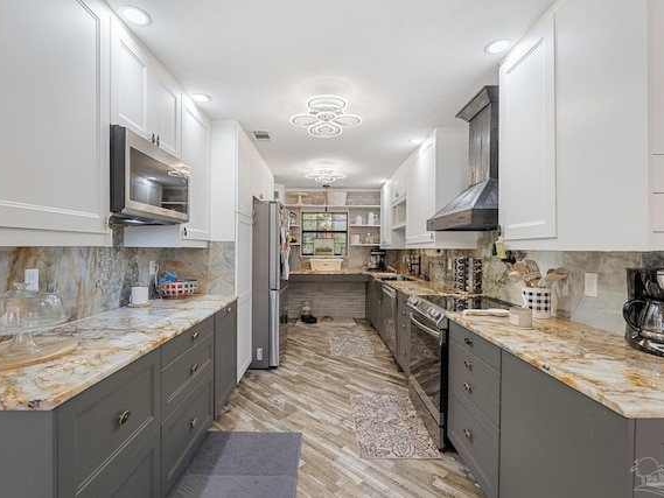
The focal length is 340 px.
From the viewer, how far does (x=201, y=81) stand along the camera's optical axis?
2.35 m

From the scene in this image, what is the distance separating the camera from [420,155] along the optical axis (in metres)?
3.72

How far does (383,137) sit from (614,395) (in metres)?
2.98

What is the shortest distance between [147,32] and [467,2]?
1.66 meters

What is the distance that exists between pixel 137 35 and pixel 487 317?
257 centimetres

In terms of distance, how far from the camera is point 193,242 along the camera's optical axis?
2.62 metres

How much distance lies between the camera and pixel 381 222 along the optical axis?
20.2 feet

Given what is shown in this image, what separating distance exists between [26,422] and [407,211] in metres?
3.86

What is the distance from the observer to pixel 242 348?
317 centimetres

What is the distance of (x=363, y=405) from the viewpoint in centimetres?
283

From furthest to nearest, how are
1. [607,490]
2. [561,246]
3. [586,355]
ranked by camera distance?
[561,246] → [586,355] → [607,490]

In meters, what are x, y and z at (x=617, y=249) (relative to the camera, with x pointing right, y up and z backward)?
(1.06, 0.00, -1.27)

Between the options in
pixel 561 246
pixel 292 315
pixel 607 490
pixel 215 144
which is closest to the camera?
pixel 607 490

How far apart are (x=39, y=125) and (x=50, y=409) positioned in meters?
0.98

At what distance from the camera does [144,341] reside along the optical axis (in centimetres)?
147

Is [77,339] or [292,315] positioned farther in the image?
[292,315]

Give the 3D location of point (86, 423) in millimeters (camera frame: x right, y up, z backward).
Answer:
(-774, -552, -1040)

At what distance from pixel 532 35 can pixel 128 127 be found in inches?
86.0

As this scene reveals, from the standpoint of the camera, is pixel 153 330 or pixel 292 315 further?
pixel 292 315

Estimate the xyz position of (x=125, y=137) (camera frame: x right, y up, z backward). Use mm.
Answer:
(-1005, 544, -1606)

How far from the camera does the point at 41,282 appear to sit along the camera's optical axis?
5.27ft

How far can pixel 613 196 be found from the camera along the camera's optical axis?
1280 millimetres

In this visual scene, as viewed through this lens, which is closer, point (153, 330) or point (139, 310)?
point (153, 330)
